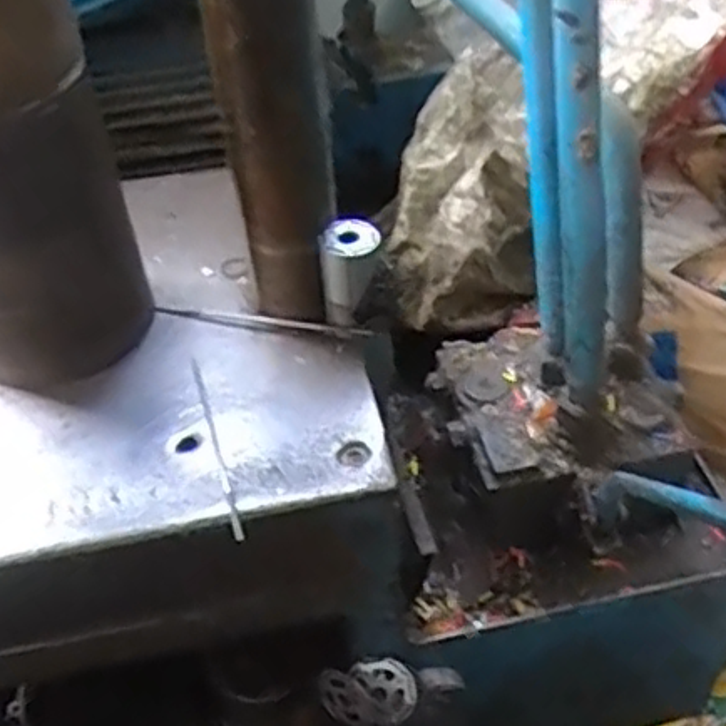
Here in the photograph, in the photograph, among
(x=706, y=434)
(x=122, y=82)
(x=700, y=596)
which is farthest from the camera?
(x=706, y=434)

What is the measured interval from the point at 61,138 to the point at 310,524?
26.0 centimetres

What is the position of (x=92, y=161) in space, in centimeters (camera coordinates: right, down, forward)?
(-15.8, -11.8, 56.7)

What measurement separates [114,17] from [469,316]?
42.2 cm

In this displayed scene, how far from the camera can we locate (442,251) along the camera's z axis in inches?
31.05

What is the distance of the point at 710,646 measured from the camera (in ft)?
2.50

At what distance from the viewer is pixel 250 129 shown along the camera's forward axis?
56.6 cm

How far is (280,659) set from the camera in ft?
2.47

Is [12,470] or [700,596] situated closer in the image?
[12,470]

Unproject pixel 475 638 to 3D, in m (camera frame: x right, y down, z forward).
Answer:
(0.085, 0.208, 0.689)

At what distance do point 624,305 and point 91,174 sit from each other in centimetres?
37.8

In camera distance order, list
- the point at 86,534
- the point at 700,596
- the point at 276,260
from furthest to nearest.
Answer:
the point at 700,596
the point at 276,260
the point at 86,534

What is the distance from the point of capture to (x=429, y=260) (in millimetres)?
797

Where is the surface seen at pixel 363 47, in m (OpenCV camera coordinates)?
(0.002, -0.318, 0.966)

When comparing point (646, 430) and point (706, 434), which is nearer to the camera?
point (646, 430)

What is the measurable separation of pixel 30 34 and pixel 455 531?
43.9cm

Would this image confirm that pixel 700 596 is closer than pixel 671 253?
Yes

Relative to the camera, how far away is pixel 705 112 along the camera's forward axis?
1.01 metres

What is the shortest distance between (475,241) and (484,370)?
11.6cm

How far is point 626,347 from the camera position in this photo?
0.70 m

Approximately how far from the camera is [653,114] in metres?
0.71

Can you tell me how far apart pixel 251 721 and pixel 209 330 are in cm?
34.9

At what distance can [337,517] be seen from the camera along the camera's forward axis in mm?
551
